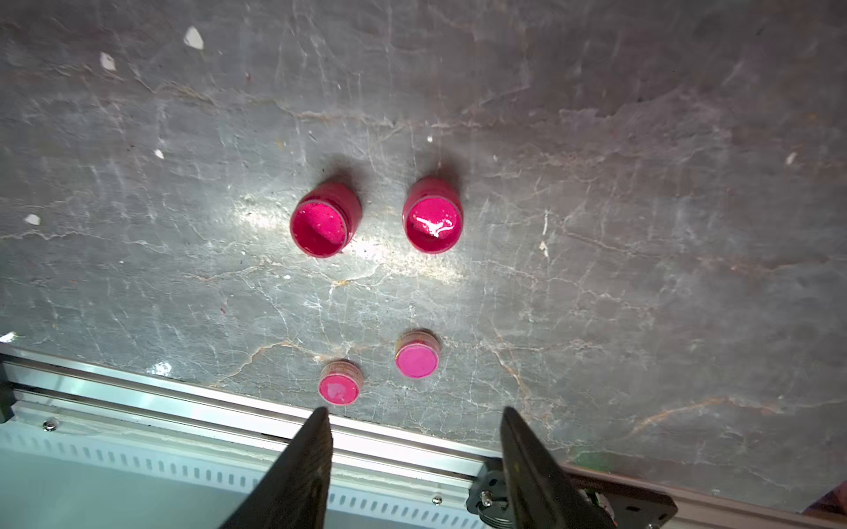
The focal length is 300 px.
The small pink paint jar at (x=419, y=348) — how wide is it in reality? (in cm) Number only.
3.2
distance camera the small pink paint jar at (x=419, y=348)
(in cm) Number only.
21.3
